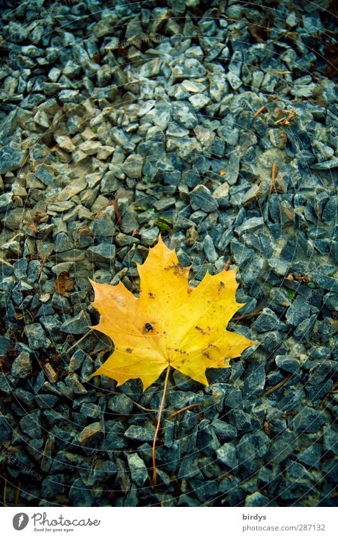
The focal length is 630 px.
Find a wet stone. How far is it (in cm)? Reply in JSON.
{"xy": [308, 420], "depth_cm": 49.9}
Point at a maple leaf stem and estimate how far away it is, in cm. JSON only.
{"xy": [158, 424], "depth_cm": 49.5}
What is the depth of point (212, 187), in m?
0.582
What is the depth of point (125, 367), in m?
0.494
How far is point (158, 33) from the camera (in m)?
0.653
